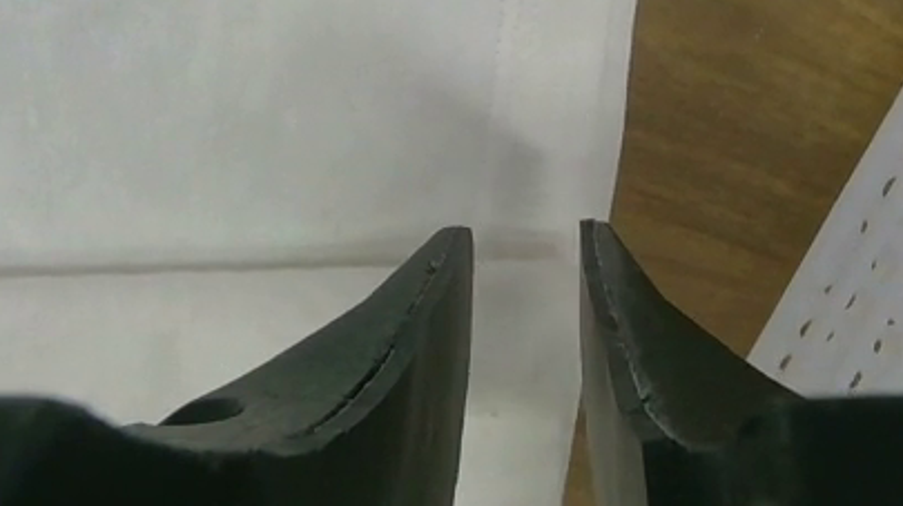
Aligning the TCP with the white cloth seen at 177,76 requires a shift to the left.
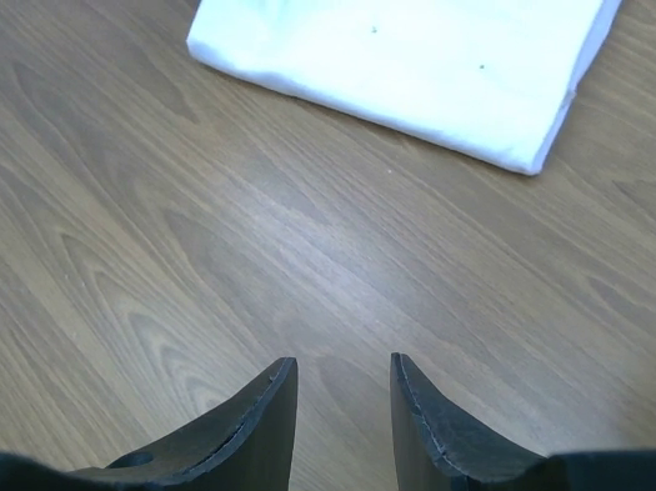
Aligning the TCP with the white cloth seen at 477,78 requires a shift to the right.
